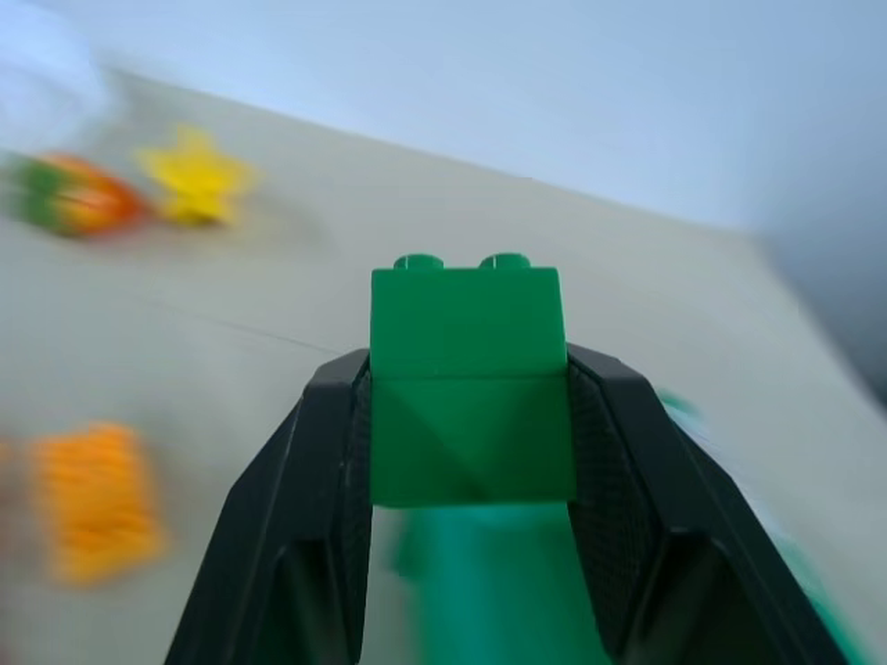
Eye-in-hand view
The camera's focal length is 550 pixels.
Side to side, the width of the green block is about 3 cm.
